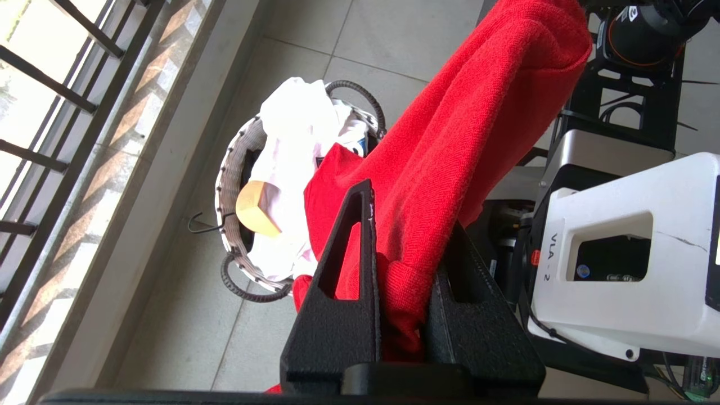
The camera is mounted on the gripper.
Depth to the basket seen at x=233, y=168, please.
71.8 centimeters
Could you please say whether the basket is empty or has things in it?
The basket has things in it, including white fabric.
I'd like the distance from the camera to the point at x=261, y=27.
113.2 centimeters
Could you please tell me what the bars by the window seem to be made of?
The bars appear to be made of dark metal.
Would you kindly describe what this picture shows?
A black gripper holds a red cloth above a tiled floor, near a basket of white fabric and some robotic equipment.
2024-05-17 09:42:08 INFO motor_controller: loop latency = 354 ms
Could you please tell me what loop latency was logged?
354 ms
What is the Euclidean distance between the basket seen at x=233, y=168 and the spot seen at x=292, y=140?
13.2 centimeters
